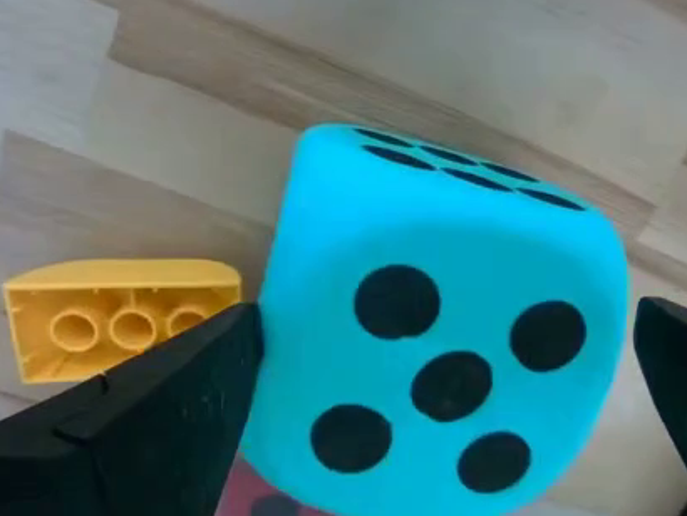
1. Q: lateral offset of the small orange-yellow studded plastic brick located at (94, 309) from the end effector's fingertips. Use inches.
4.0 in left
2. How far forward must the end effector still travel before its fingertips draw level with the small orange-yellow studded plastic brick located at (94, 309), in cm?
4.2 cm
